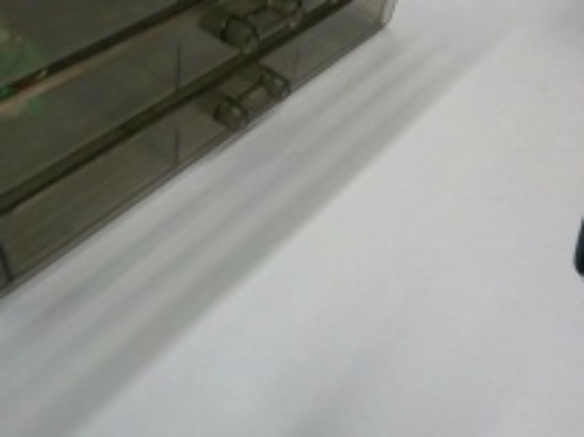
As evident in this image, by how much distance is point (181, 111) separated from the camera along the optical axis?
8.00 inches

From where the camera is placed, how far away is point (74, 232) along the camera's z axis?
0.631 feet

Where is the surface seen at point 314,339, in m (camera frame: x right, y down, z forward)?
(0.006, 0.037, 0.194)

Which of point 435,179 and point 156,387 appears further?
point 435,179

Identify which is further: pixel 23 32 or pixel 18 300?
pixel 18 300

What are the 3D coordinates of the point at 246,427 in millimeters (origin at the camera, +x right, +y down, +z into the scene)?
(-13, 57, 173)

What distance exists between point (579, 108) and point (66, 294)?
24.4 cm

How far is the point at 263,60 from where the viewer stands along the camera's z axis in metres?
0.23

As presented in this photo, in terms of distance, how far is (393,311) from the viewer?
206mm

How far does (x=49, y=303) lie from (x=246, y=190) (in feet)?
0.27

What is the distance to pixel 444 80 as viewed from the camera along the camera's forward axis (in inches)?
11.58

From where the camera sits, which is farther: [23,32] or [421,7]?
[421,7]

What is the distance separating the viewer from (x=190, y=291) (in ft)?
0.64

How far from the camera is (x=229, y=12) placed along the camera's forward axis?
7.66 inches

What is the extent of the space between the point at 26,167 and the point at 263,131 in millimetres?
112

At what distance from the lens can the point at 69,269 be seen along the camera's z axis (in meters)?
0.19

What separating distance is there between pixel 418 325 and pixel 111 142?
11.3 centimetres

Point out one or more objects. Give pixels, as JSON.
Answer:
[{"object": "small clear handle", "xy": [249, 9]}]
